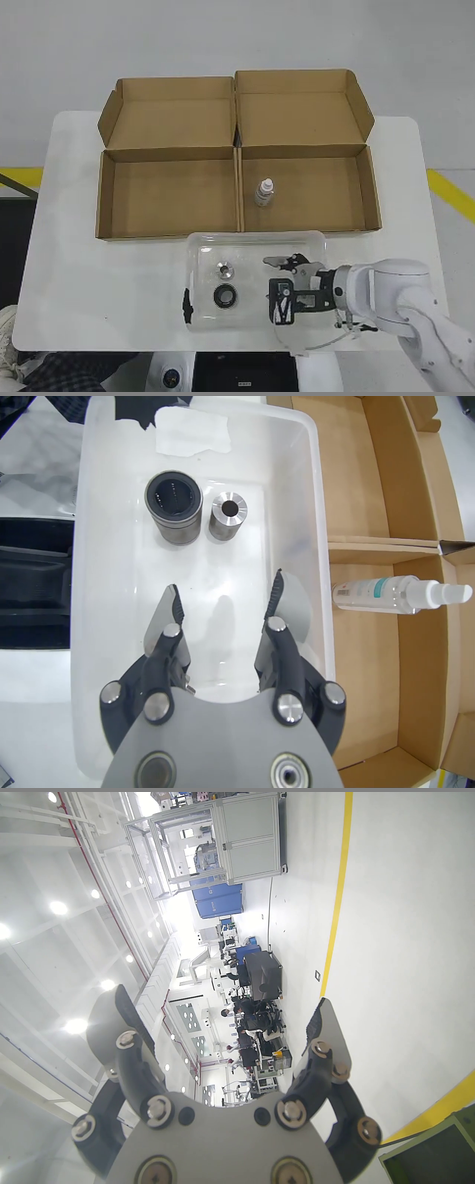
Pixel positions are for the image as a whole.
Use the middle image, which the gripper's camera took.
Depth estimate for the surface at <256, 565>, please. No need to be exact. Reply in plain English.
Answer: The image puts the surface at <256, 565> at a depth of 24 centimeters.
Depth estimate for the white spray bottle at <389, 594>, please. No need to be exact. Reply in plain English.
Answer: The image puts the white spray bottle at <389, 594> at a depth of 18 centimeters.
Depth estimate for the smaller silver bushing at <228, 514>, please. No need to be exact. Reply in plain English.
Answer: The image puts the smaller silver bushing at <228, 514> at a depth of 19 centimeters.
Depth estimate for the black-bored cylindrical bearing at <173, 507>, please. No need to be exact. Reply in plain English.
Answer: The image puts the black-bored cylindrical bearing at <173, 507> at a depth of 18 centimeters.
